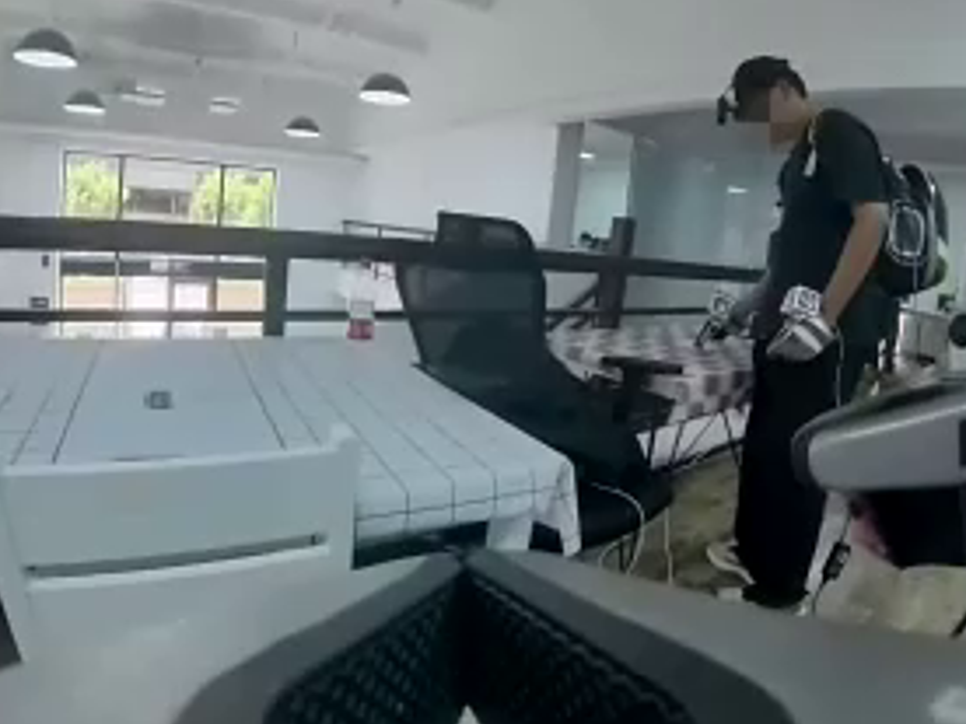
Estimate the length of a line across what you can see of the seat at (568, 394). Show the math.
Actual size ~ 86.8 cm
Endpoints: (453, 267), (667, 503)
Size in pixels = sqrt((667 - 453)**2 + (503 - 267)**2) = 319 px
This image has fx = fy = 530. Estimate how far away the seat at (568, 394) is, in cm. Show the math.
Distance from the camera = focal length * actual size / size in pixels = 530 * 86.8 / 319 = 144.2 cm
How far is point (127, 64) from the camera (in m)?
5.258
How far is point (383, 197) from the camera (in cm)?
590.6
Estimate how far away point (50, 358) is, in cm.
91.5
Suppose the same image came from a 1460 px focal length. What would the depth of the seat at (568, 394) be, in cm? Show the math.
Distance from the camera = focal length * actual size / size in pixels = 1460 * 86.8 / 319 = 397.3 cm
